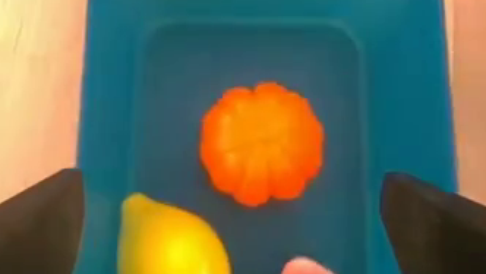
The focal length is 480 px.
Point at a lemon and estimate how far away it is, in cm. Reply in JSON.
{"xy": [174, 267], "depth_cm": 17.8}
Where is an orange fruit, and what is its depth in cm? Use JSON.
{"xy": [261, 142], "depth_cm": 19.0}
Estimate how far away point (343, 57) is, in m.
0.231
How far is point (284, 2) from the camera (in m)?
0.221
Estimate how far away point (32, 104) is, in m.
0.237
